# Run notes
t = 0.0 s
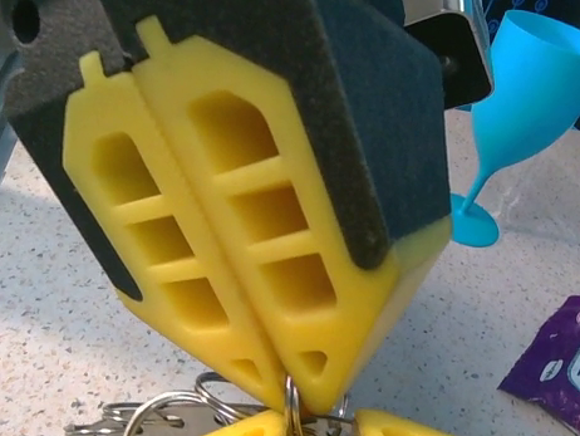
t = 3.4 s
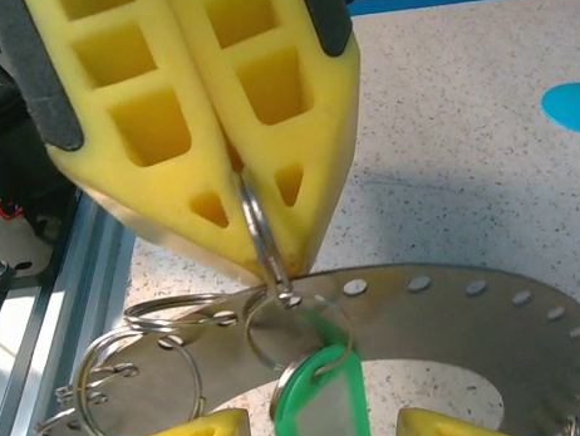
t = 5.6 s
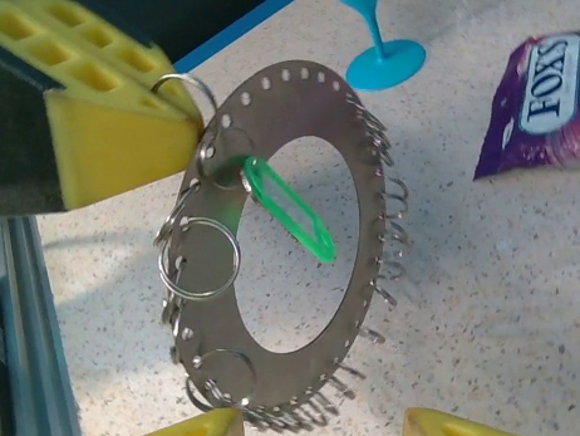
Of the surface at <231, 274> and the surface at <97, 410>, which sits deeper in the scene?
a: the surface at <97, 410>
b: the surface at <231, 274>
a
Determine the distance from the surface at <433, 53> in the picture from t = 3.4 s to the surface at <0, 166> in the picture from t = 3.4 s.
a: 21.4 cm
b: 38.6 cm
b
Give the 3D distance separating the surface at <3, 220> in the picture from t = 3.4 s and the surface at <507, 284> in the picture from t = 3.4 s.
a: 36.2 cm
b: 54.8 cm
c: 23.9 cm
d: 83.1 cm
a
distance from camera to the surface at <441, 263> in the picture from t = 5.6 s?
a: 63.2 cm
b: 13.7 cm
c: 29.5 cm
c
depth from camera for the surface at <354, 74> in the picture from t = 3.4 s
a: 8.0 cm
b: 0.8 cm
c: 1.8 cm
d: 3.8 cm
a
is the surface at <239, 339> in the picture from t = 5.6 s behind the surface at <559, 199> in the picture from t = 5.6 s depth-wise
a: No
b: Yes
a
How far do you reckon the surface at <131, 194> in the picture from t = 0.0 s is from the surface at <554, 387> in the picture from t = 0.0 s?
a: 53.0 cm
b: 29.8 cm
b
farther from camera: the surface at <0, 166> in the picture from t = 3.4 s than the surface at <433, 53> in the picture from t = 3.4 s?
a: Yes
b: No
b
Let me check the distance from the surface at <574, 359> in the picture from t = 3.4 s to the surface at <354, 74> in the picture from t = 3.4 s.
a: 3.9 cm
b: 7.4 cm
b
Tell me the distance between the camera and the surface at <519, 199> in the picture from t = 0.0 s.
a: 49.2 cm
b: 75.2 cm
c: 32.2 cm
a
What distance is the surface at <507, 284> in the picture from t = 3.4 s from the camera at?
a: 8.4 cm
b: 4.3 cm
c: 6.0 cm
a
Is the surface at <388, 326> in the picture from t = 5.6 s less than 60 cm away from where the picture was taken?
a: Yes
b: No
a
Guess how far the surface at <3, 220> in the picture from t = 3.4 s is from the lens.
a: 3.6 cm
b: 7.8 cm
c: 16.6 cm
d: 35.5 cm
d
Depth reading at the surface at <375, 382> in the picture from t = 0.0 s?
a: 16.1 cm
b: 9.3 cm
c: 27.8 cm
c
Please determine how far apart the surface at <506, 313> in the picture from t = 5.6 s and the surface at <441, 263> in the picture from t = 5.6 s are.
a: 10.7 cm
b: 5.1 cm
b
